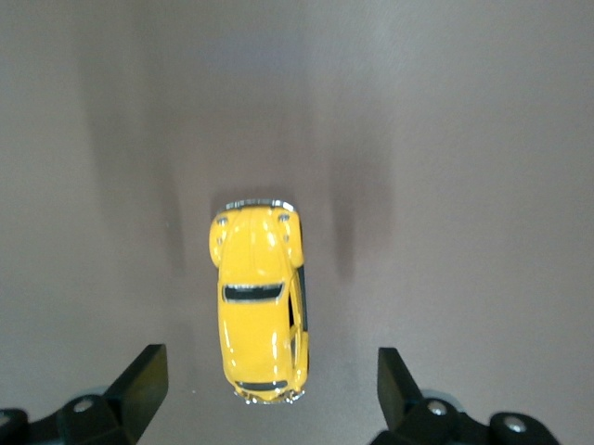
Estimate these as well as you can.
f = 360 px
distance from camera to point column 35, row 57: 186 mm
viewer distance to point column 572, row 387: 199 mm
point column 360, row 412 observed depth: 211 mm
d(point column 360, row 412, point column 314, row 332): 57 mm
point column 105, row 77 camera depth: 185 mm
